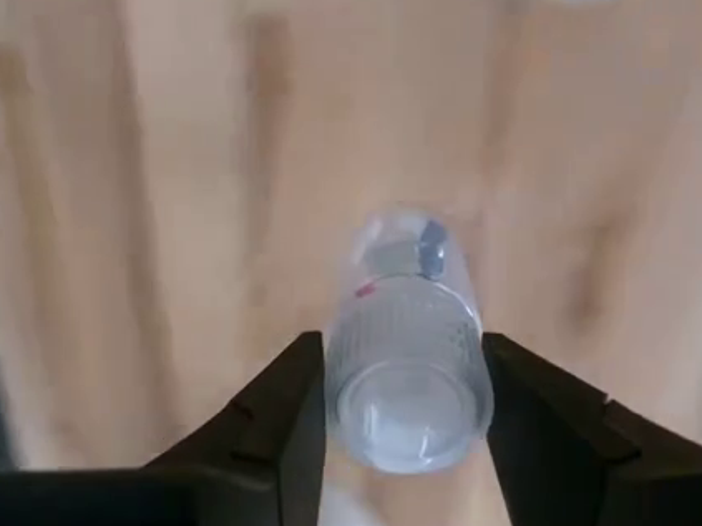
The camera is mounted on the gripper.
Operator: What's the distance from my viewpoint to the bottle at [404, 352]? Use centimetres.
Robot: 9.4
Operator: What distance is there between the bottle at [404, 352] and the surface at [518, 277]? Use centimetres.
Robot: 11.7
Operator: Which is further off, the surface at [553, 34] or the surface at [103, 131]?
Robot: surface at [103, 131]
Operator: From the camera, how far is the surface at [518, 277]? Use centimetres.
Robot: 19.8
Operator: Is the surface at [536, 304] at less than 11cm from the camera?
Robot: nope
